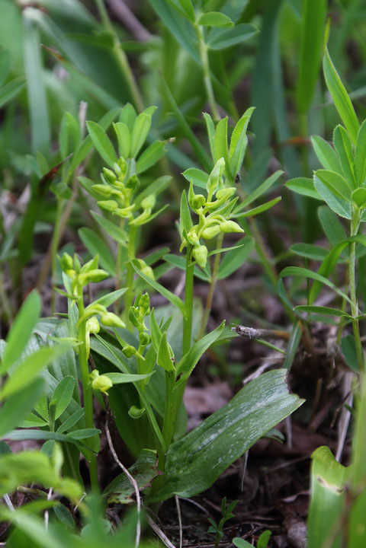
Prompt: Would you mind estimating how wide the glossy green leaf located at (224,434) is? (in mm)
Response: 28 mm

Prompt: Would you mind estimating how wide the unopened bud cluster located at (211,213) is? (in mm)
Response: 32 mm

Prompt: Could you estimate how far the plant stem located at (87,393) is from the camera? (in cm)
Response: 45.3 cm

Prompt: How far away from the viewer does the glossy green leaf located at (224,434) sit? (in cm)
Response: 46.7 cm

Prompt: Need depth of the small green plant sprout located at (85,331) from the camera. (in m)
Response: 0.444 m

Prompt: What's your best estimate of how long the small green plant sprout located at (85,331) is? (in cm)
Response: 12.5 cm

